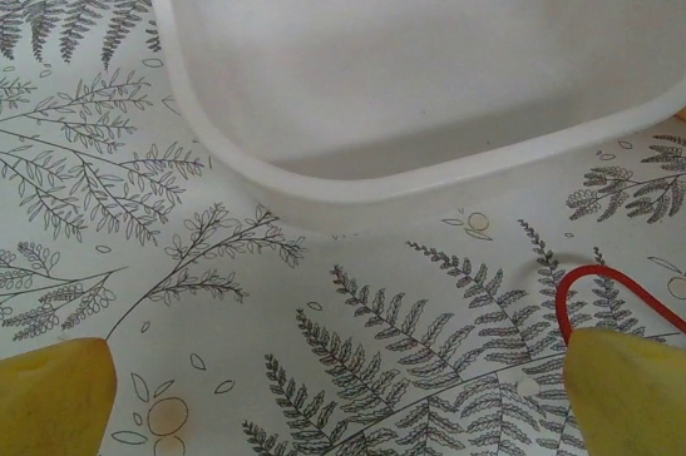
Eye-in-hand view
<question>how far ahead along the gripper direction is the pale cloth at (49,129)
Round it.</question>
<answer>The pale cloth at (49,129): 0.12m.</answer>
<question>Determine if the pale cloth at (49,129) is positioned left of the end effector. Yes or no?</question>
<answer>yes</answer>
